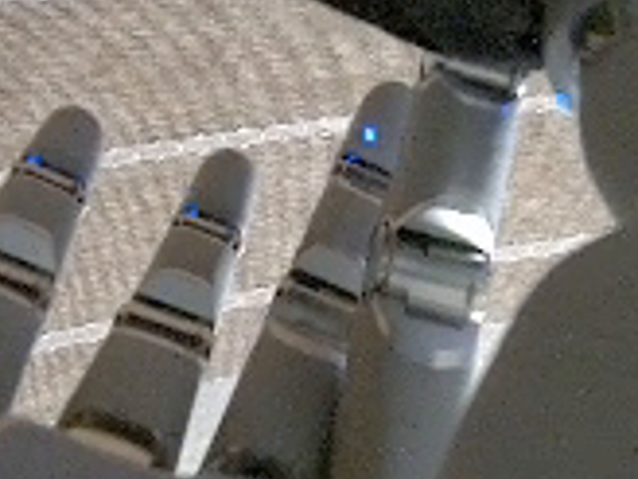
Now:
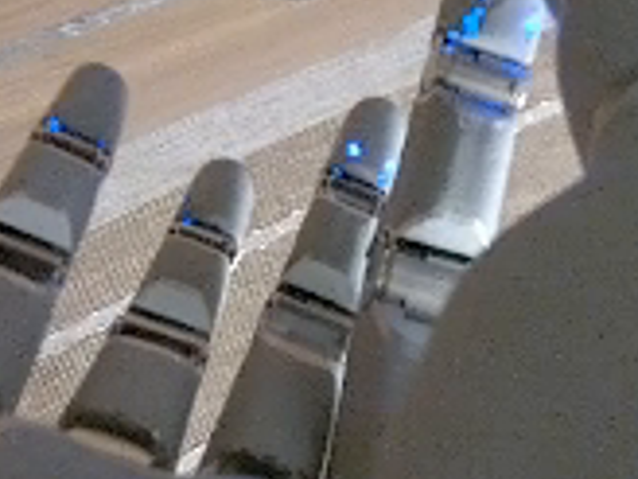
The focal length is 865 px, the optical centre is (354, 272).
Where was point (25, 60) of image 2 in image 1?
out of view
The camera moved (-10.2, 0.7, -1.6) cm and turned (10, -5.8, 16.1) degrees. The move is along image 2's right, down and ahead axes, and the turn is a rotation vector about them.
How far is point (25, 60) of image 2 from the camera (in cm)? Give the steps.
Same point in image 1: out of view, so can't triangulate
Estimated depth ≈ 34.3 cm
